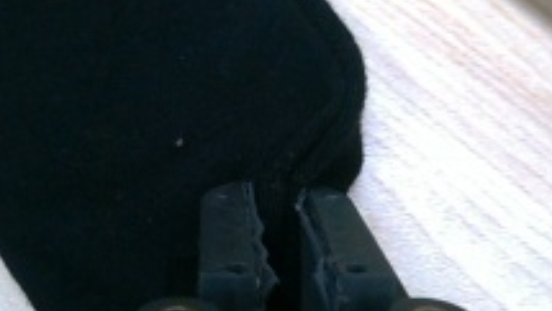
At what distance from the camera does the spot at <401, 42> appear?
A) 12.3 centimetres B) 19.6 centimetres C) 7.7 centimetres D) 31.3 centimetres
A
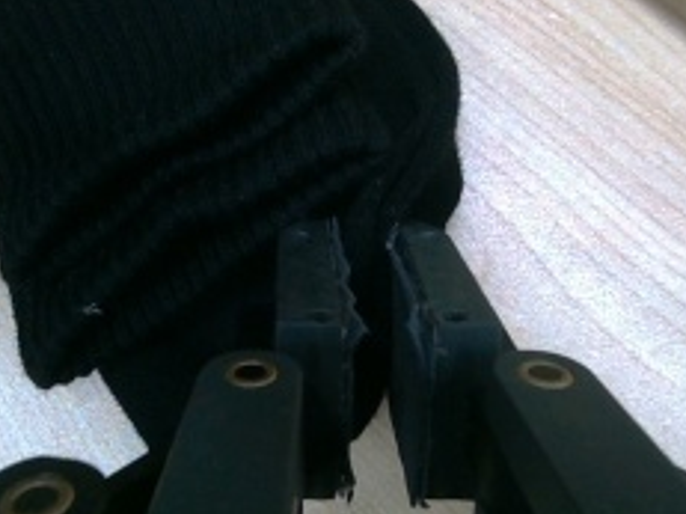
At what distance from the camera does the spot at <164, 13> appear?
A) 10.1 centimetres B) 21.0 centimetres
A
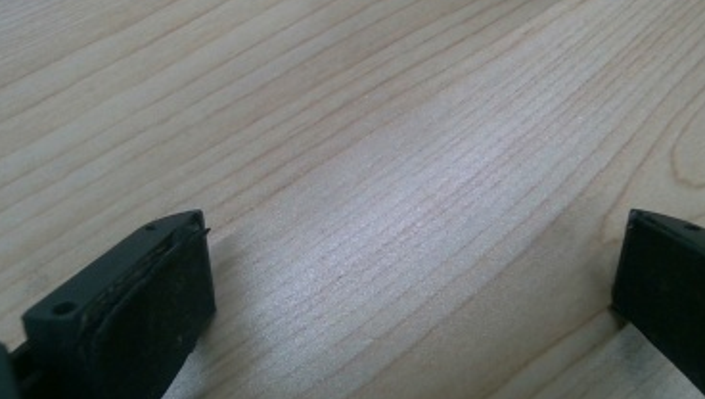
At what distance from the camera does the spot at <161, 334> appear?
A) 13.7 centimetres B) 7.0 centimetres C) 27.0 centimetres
B
